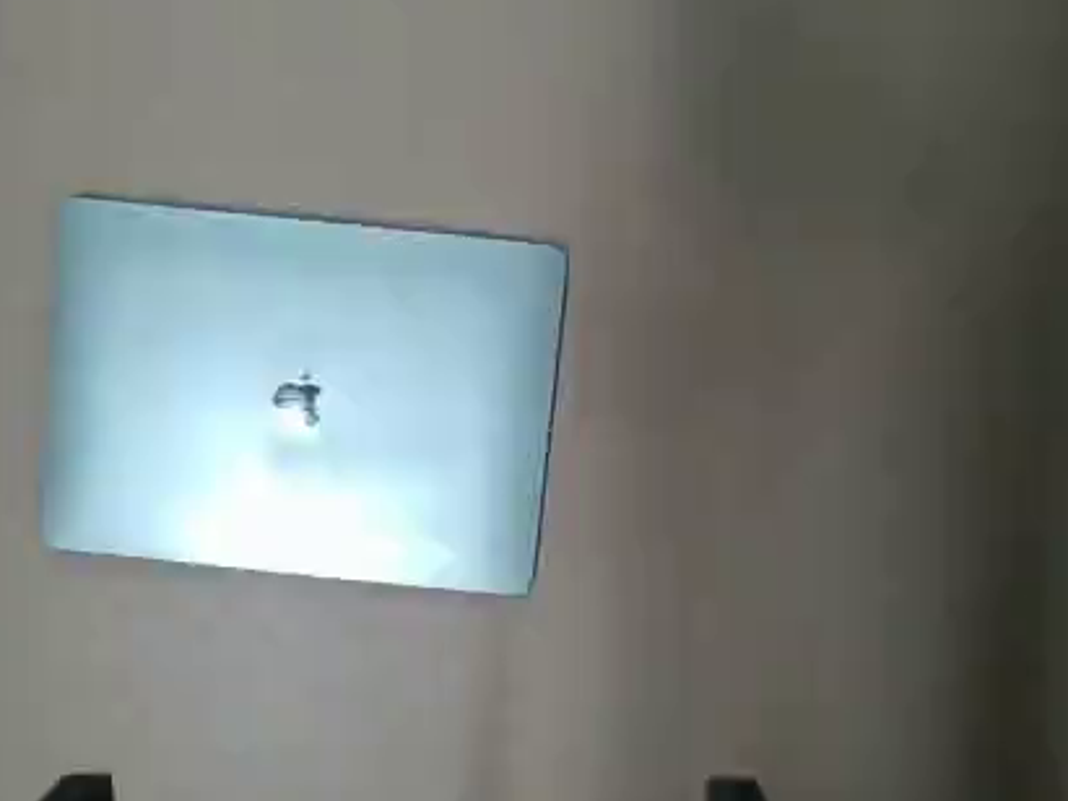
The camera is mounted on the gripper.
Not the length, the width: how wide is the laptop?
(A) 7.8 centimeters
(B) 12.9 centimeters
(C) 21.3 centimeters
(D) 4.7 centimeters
C
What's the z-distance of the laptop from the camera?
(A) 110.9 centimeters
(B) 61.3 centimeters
B
